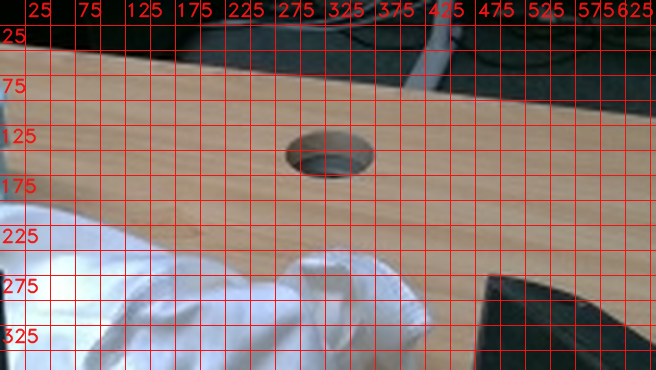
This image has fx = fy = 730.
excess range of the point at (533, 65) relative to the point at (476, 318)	160 cm
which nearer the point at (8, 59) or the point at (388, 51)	The point at (8, 59)
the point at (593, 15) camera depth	216 cm
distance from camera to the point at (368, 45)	197 cm
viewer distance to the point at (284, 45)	197 cm
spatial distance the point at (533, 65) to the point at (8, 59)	158 cm
